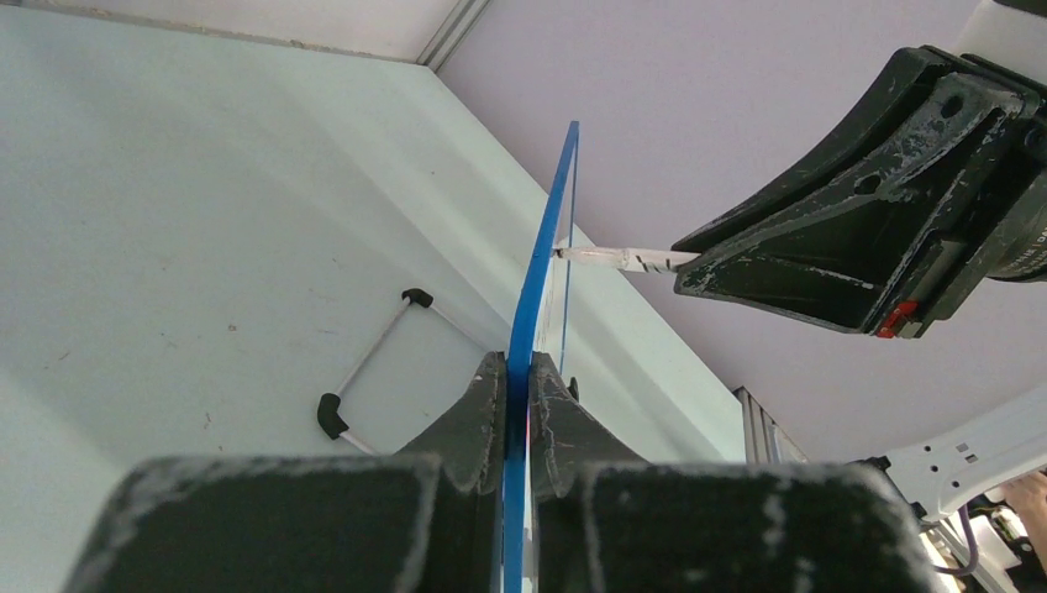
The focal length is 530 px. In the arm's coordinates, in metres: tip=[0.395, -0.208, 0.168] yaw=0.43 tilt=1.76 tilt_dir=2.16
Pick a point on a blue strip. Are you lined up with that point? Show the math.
Blue strip: at (525, 321)
Where the gripper would land if it went straight down: (267, 592)
Offset right in the image ≈ -0.008 m (as if seen from straight overhead; perspective puts the point's pixel right of the landing spot)
Offset up in the image ≈ 0.002 m
Image right, in the arm's axes = (cos(yaw), sin(yaw)) = (cos(0.43), sin(0.43)) = (0.909, 0.417)
Image up, in the arm's axes = (-sin(yaw), cos(yaw)) = (-0.417, 0.909)
Move = offset right × image right + offset up × image up = -0.008 × (0.909, 0.417) + 0.002 × (-0.417, 0.909) = (-0.008, -0.002) m
Target = tip + move = (0.395, -0.208) + (-0.008, -0.002) = (0.387, -0.210) m
Length of the move = √((-0.008)² + (-0.002)²) = 0.008 m
Lined up (within 0.02 m)? 0.008 < 0.02, so yes
